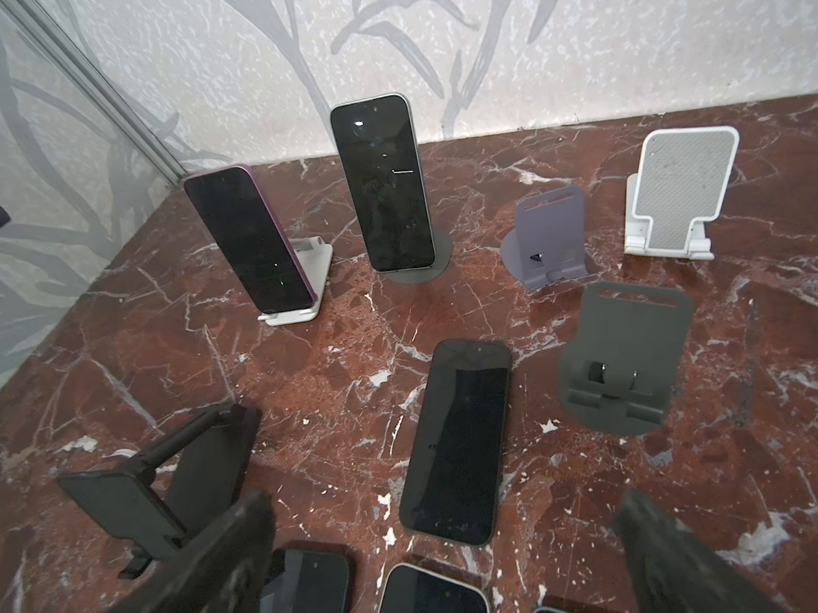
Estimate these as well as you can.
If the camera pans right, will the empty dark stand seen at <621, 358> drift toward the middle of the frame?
yes

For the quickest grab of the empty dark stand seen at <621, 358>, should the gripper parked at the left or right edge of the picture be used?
right

